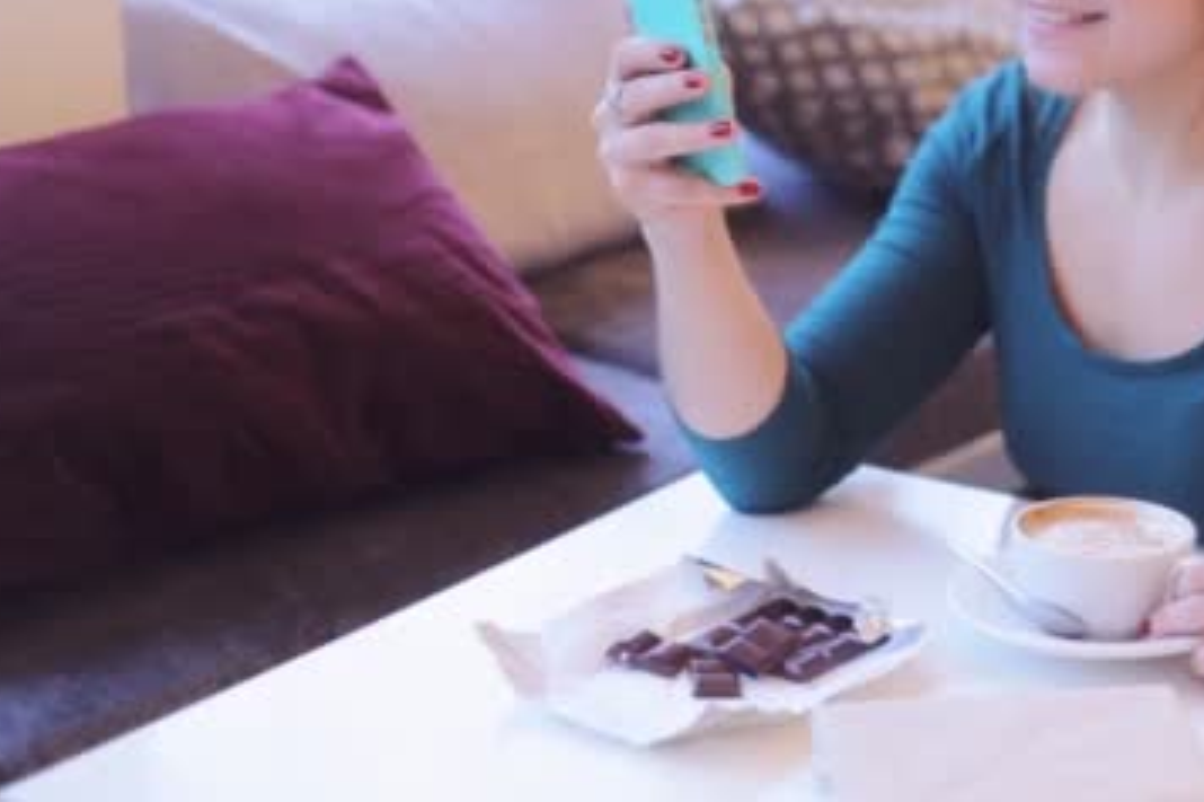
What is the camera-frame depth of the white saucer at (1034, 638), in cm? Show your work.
Opposite edges: (949, 582), (1187, 654)
Physical size parallel to the image plane ≈ 12.1 cm
Size in pixels = √((1187 - 949)² + (654 - 582)²) = 249 px
Focal length ≈ 2660 px
Distance from the camera = focal length × physical size / size in pixels = 2660 × 12.1 / 249 = 129.3 cm
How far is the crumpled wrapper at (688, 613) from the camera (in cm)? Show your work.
Opposite edges: (526, 700), (912, 621)
Physical size parallel to the image plane ≈ 18.5 cm
Size in pixels = √((912 - 526)² + (700 - 621)²) = 394 px
Distance from the camera = focal length × physical size / size in pixels = 2660 × 18.5 / 394 = 124.9 cm
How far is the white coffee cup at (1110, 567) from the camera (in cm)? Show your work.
Opposite edges: (1000, 553), (1194, 553)
Physical size parallel to the image plane ≈ 9.4 cm
Size in pixels = 1194 - 1000 = 194 px
Distance from the camera = focal length × physical size / size in pixels = 2660 × 9.4 / 194 = 128.9 cm
